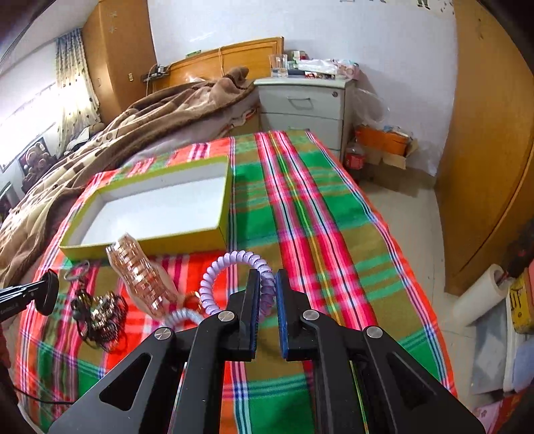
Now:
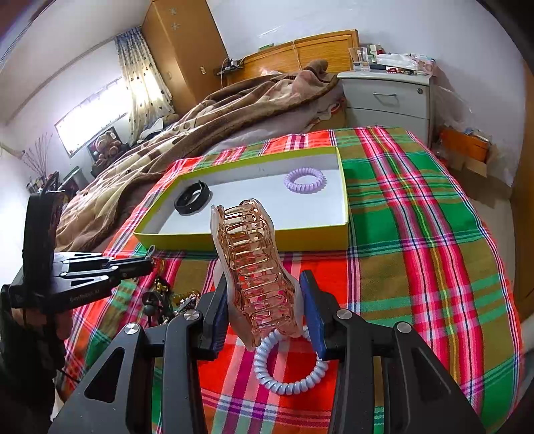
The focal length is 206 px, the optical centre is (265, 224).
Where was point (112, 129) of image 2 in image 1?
[41, 140]
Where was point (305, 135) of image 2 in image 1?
[208, 144]
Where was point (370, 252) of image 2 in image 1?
[248, 246]
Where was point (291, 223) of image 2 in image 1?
[183, 226]
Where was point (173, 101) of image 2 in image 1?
[99, 109]
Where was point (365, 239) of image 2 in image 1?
[243, 235]
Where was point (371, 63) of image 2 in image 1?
[291, 69]
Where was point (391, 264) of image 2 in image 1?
[268, 254]
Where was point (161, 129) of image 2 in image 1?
[86, 139]
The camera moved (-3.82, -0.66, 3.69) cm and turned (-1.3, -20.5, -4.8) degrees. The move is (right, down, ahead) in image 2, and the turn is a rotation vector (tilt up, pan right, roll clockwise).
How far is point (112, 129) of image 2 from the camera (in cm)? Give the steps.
Match in image 1: (41, 140)
Lens distortion: too large to triangulate
Estimated depth ≈ 172.9 cm
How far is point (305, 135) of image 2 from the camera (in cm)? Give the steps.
Match in image 1: (208, 144)
Lens distortion: too large to triangulate
Estimated depth ≈ 37.4 cm
